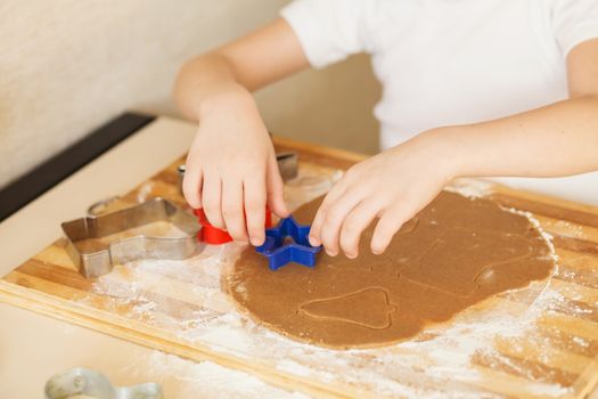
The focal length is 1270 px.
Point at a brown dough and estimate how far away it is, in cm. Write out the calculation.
Location: (396, 276)
Edges: (242, 308), (545, 242)
Size in the image = sqrt((545 - 242)^2 + (308 - 242)^2) = 310 px
Physical size ≈ 23.7 cm
Depth = focal length * physical size / size in the image = 1270 * 23.7 / 310 = 97.1 cm
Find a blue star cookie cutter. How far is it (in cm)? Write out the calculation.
Location: (286, 249)
Edges: (255, 247), (321, 247)
Size in the image = 321 - 255 = 66 px
Physical size ≈ 5.2 cm
Depth = focal length * physical size / size in the image = 1270 * 5.2 / 66 = 100.1 cm
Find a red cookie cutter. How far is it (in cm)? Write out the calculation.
Location: (216, 233)
Edges: (197, 233), (271, 221)
Size in the image = sqrt((271 - 197)^2 + (233 - 221)^2) = 75 px
Physical size ≈ 6.1 cm
Depth = focal length * physical size / size in the image = 1270 * 6.1 / 75 = 103.3 cm
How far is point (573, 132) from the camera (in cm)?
97.5
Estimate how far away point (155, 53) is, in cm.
131.1
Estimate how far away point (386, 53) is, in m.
1.235
